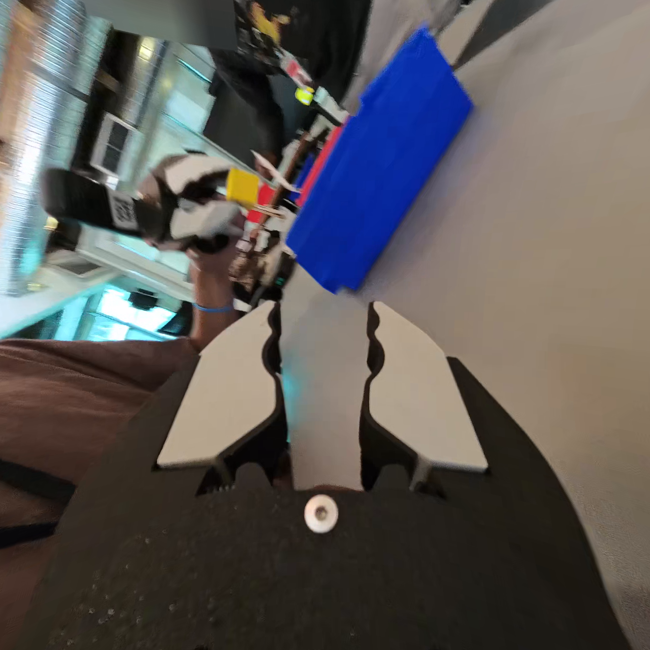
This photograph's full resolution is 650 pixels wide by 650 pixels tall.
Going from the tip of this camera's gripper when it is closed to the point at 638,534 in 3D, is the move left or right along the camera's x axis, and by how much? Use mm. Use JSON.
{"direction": "right", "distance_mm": 113}

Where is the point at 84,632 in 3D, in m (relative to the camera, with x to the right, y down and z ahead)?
(-0.033, 0.042, 0.037)

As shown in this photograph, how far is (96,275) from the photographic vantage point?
156.72 inches

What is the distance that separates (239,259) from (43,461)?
1780 mm

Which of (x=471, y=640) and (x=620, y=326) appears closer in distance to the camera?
(x=471, y=640)

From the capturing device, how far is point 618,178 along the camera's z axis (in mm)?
156

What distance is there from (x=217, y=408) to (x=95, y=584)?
0.119 feet

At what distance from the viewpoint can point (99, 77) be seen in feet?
10.72

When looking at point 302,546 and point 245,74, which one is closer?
point 302,546

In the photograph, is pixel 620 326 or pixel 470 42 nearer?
pixel 620 326

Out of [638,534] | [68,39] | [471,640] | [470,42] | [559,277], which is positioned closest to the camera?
[471,640]

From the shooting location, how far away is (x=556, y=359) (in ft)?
0.47

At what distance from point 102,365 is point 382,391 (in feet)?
1.61

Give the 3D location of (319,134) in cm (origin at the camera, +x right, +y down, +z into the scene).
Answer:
(-2.3, -75.6, 108.1)

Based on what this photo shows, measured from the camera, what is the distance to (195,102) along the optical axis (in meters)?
4.17

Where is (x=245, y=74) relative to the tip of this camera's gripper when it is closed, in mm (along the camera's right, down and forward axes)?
(-335, -1047, 1010)

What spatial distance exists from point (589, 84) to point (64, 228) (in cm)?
535.2

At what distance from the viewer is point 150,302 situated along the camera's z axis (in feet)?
12.06

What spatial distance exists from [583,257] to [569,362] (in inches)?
2.48

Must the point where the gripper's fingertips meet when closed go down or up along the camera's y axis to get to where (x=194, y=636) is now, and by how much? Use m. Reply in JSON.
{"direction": "down", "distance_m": 0.052}

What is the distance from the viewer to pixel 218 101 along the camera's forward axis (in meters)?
3.15

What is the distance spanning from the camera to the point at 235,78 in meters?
1.17

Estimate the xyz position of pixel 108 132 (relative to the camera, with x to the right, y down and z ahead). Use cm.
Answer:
(-277.3, -246.6, 349.3)

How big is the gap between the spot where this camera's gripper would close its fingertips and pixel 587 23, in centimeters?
34.1

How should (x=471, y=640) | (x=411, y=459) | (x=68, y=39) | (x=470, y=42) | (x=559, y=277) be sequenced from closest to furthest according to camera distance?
(x=471, y=640) < (x=411, y=459) < (x=559, y=277) < (x=470, y=42) < (x=68, y=39)

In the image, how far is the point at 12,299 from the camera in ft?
9.51

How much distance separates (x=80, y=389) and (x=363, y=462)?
14.85 inches
